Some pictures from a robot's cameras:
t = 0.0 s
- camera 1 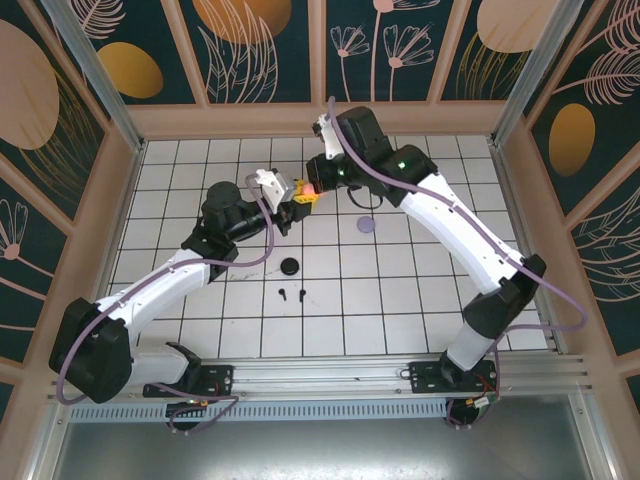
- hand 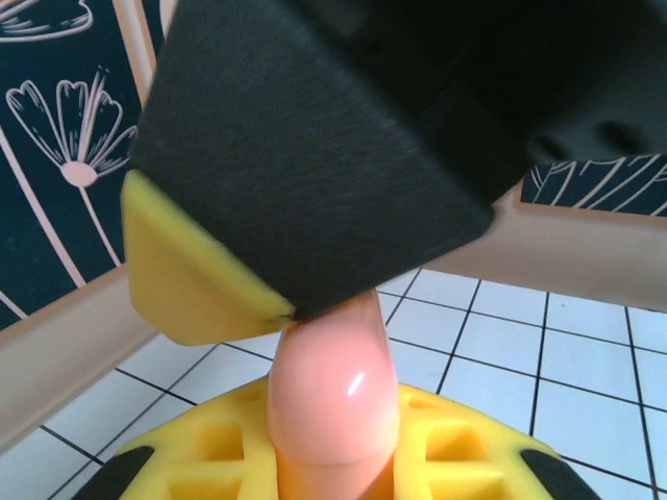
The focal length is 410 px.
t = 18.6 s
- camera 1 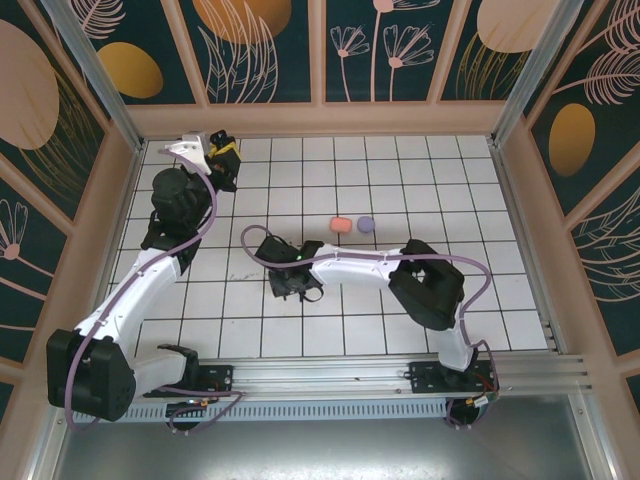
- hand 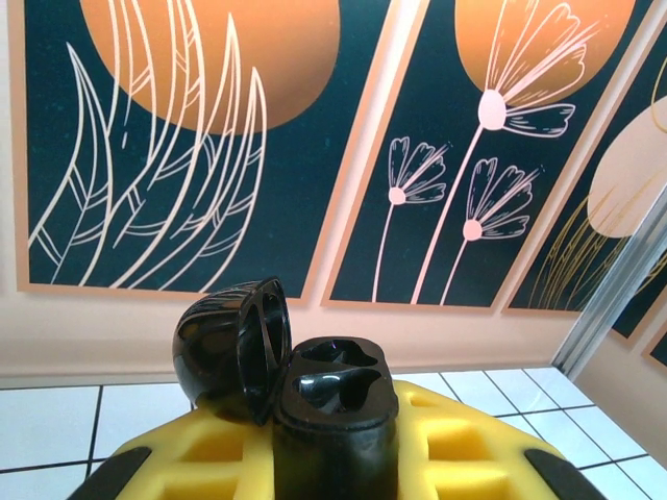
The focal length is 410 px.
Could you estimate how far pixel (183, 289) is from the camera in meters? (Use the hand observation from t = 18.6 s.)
Roughly 0.497 m
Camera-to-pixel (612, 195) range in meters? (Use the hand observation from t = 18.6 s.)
Roughly 0.678 m
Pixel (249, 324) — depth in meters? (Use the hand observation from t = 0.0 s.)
Roughly 0.067 m
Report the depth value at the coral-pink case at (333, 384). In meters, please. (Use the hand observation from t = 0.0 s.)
Roughly 0.062 m
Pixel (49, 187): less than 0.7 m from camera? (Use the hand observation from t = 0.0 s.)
Yes
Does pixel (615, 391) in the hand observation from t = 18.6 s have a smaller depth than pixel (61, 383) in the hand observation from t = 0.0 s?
No
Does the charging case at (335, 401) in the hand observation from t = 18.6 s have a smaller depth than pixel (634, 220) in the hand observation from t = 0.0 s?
Yes
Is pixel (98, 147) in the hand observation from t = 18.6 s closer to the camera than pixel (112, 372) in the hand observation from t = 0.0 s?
Yes
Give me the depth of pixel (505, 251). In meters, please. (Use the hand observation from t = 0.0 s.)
Roughly 0.708 m
